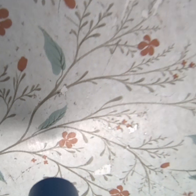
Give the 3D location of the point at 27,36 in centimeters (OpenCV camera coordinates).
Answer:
(-4.8, -4.0, 11.4)

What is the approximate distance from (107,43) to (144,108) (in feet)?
0.188

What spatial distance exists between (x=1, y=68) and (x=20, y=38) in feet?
0.078

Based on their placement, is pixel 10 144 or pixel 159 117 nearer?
pixel 10 144

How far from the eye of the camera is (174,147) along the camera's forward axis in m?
0.171

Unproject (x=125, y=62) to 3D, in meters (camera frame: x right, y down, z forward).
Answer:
(0.018, -0.024, 0.139)

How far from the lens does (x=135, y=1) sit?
131 millimetres

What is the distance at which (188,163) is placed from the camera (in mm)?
180

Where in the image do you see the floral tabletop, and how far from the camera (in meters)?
[46,66], 0.123 meters

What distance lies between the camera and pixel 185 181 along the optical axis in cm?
18.5

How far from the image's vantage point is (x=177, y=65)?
151 mm

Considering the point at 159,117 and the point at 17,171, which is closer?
the point at 17,171

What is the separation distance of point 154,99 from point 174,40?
1.60 inches

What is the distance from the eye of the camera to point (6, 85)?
0.117 metres

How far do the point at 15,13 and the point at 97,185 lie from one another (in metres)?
0.148

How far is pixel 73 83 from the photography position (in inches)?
5.17

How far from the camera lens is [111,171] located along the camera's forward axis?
16.0cm
